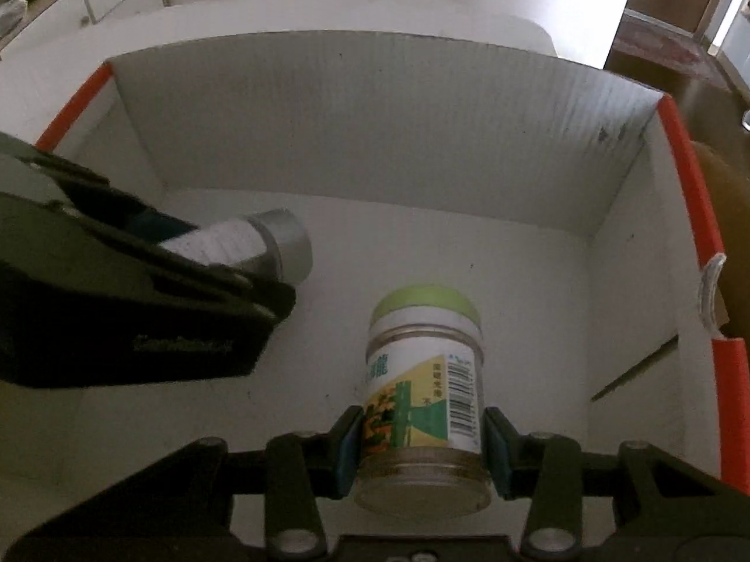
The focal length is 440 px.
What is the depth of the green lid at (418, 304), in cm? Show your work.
Actual span ≈ 3.3 cm
Edges: (378, 303), (474, 306)
Apparent span = √((474 − 378)² + (306 − 303)²) = 96 px
Distance = focal length × actual span ÷ apparent span = 440 × 3.3 ÷ 96 = 15.1 cm
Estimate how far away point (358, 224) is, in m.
0.233
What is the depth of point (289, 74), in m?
0.172
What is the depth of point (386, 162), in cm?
21.6
